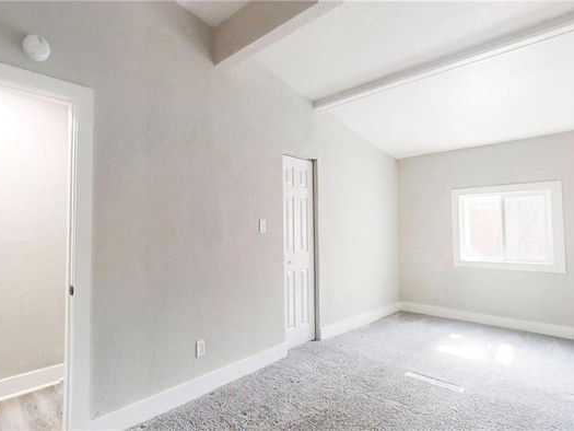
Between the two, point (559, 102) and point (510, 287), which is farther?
point (510, 287)

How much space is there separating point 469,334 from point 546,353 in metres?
0.72

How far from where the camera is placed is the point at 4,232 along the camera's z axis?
2551 millimetres

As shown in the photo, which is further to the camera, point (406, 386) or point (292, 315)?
point (292, 315)

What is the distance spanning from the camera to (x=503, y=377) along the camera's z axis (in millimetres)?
2934

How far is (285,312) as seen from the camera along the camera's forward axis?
352 cm

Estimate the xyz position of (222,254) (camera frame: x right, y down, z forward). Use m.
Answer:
(-0.54, 0.32, 2.74)

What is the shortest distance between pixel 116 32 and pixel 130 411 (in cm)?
247

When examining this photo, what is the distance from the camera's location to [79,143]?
1.91 meters

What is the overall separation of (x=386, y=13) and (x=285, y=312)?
2.78m

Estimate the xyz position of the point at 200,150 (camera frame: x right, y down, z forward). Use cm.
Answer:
(-69, -52, 261)

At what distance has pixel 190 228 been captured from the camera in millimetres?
2505

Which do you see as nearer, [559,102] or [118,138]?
[118,138]

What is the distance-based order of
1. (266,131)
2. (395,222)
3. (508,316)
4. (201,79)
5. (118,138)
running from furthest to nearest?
(395,222) > (508,316) > (266,131) > (201,79) > (118,138)

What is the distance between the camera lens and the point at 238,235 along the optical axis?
9.46ft

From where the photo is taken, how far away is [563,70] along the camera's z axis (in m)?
2.96

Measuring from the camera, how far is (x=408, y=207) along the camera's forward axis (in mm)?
5251

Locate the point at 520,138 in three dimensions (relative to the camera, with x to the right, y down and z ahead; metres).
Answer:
(2.83, -0.94, 4.29)

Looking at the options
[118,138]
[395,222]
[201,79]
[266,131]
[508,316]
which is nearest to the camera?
[118,138]

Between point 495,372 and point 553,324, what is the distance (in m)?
1.64

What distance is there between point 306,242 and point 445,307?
2450 millimetres

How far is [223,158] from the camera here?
2.79m

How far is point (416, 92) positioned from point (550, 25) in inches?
44.5
